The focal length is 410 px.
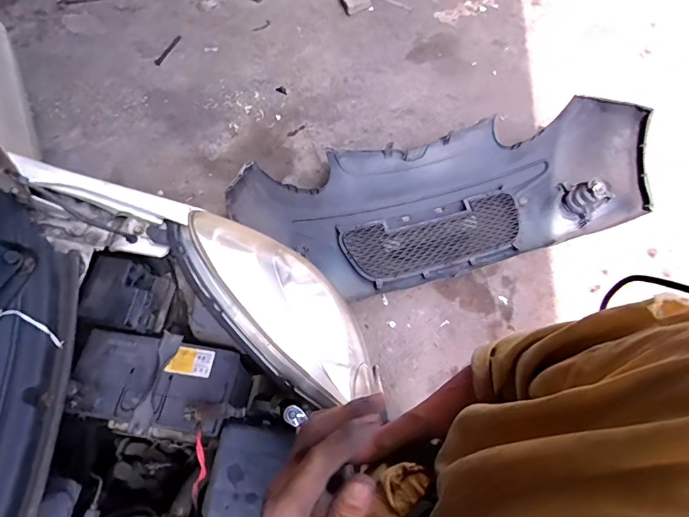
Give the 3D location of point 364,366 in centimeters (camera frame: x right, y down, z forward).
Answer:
(3.6, 19.8, 75.0)

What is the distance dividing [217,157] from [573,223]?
1662 mm

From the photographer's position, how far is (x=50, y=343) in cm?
55.1

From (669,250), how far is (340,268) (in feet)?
4.557

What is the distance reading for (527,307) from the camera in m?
1.672

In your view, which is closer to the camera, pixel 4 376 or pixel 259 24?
pixel 4 376

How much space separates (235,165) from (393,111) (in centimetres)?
86.6

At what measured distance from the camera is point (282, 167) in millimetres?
2058

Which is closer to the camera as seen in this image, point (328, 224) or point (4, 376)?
point (4, 376)

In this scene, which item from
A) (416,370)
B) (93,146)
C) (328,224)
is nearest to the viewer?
(416,370)

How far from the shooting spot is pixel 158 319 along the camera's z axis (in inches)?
29.63

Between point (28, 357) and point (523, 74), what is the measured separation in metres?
2.611

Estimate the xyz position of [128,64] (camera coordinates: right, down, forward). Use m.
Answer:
(-1.233, -1.110, 2.338)

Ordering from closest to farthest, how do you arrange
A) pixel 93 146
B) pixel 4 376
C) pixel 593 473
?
pixel 593 473 < pixel 4 376 < pixel 93 146

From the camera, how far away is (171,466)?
89.8 cm

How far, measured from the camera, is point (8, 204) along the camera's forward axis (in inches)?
24.04

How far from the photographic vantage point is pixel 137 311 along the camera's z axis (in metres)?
0.687

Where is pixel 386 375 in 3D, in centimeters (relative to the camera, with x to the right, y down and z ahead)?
(15.8, 43.3, 152.2)

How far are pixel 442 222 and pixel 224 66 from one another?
1563mm

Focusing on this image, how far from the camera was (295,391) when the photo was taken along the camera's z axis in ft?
2.144

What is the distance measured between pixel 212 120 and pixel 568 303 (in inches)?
75.74

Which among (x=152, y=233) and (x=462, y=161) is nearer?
(x=152, y=233)

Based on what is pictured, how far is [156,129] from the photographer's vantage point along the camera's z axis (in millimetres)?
2129
